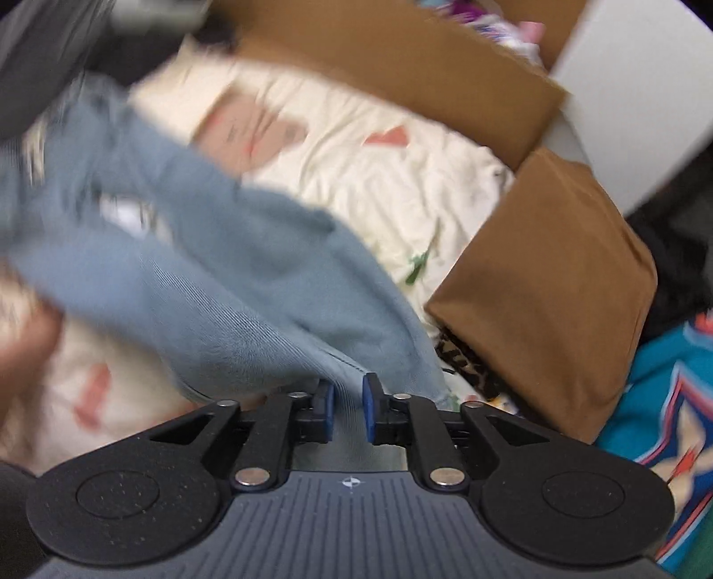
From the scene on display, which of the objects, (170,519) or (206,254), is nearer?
(170,519)

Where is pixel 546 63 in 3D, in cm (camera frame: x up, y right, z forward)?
(54.0, 43.4, 50.7)

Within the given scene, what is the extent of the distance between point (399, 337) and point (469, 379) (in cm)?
9.5

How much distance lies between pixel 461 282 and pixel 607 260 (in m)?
0.203

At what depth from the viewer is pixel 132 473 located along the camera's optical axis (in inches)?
1.91

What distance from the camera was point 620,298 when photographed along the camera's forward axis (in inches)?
12.35

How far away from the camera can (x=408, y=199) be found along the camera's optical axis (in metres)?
0.446

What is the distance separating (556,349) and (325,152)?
0.414 metres

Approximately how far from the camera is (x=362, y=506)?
5.0 cm

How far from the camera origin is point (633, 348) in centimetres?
29.8

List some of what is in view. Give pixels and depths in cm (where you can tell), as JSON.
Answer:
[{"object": "jeans", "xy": [249, 285], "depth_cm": 36.5}, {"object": "teal patterned cloth", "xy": [668, 401]}]

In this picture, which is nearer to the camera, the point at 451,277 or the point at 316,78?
the point at 451,277

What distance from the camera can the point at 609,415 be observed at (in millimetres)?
291

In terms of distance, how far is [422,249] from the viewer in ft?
1.366

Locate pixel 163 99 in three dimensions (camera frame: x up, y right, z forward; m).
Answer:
(0.406, -0.377, 0.488)

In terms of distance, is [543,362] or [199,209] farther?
[199,209]

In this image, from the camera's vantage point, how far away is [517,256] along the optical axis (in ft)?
1.052

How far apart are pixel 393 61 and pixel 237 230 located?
0.419 m
